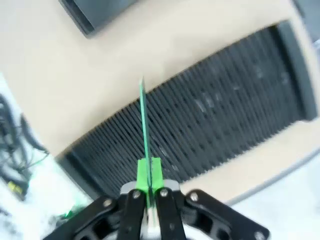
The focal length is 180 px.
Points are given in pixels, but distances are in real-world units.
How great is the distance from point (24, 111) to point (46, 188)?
0.37 meters

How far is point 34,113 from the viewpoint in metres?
0.33

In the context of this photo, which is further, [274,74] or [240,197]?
[240,197]

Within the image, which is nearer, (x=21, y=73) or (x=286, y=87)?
(x=286, y=87)

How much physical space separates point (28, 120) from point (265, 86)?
19.08 inches

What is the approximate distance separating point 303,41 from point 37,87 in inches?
20.62

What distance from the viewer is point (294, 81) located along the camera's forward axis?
229 millimetres

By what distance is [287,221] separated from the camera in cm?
40.9

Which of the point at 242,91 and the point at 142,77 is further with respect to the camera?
the point at 142,77

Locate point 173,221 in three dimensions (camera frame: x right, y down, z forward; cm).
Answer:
(0.7, 4.8, 8.1)

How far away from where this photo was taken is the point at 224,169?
334 mm

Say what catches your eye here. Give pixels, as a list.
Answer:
- board [144, 120]

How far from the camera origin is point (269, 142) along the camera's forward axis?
1.006 ft

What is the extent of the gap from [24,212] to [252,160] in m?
0.92

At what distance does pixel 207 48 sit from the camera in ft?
0.85

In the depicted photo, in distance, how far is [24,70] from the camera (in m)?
0.30

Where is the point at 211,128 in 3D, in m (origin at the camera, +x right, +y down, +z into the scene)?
(0.084, 0.007, 0.288)

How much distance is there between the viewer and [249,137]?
11.32 inches
